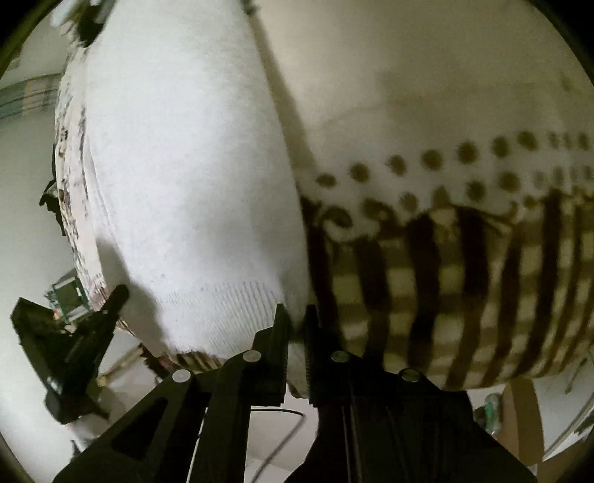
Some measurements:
nearer item, the surface at (x=319, y=388) vs the surface at (x=230, y=212)	the surface at (x=319, y=388)
depth of the surface at (x=242, y=292)	14 centimeters
the surface at (x=278, y=359) depth from viewpoint	8 centimeters
the surface at (x=330, y=250) observed depth	11 centimeters
the surface at (x=199, y=90) camera depth	10 centimeters
the surface at (x=370, y=174) depth (from camera)	9 centimeters
